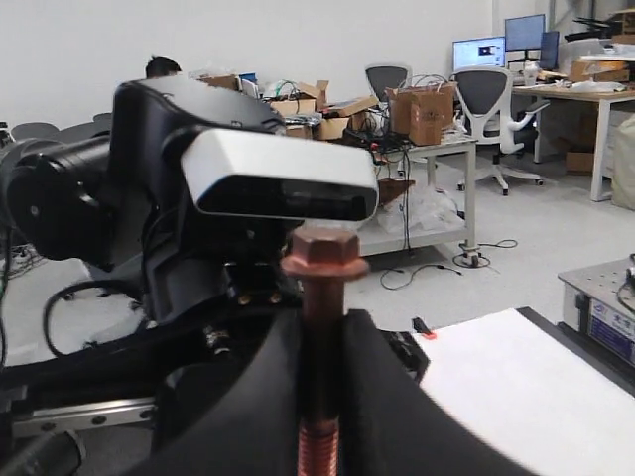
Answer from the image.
- camera to pixel (480, 229) distance pls
Options: 2.8 meters | 8.8 meters | 5.0 meters | 15.4 meters
- 2.8 meters
- Depth of pixel (358, 110) from the viewer?
Options: 0.8 meters | 2.4 meters | 1.4 meters
- 2.4 meters
- What's the range from the camera to pixel (609, 189)?
Options: 6.5 meters | 3.0 meters
- 3.0 meters
